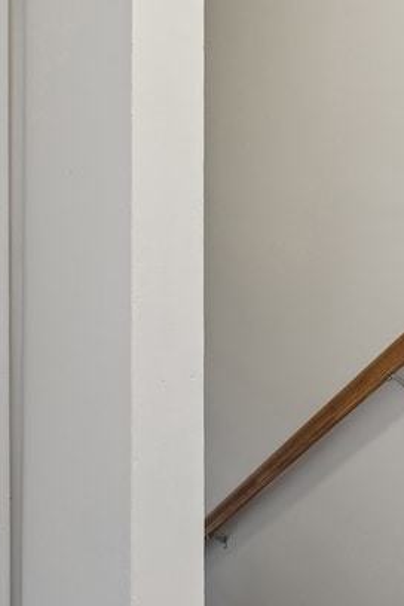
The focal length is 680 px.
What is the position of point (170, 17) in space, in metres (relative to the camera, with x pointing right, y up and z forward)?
(-0.05, 0.40, 0.92)

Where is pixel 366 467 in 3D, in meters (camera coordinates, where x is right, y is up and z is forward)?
(0.50, -0.48, 2.11)

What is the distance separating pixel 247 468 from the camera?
8.93 ft

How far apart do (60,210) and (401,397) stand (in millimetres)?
1160

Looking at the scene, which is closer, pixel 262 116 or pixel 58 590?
pixel 58 590

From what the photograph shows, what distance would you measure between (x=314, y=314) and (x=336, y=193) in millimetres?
418

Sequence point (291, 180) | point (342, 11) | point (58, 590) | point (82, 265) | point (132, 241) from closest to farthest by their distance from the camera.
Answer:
point (132, 241)
point (82, 265)
point (58, 590)
point (342, 11)
point (291, 180)

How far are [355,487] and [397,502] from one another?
0.17 meters

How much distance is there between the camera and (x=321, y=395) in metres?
2.29

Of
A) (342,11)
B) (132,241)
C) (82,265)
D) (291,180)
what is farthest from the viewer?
(291,180)

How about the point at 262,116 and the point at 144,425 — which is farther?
the point at 262,116

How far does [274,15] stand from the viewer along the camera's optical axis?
7.64 ft

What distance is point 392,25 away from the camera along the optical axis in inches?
70.7

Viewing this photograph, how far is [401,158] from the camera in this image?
1842mm

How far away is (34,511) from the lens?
1.48 metres

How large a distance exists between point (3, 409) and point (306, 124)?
130 cm

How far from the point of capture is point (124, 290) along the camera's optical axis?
989 millimetres

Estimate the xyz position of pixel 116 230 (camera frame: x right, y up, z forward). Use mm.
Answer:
(-119, 107, 999)

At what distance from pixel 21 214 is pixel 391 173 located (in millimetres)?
1019

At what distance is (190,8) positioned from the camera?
938mm

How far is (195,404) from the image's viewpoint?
105 centimetres

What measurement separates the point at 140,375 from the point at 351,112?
1.33 metres

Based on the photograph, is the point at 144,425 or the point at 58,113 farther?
the point at 58,113
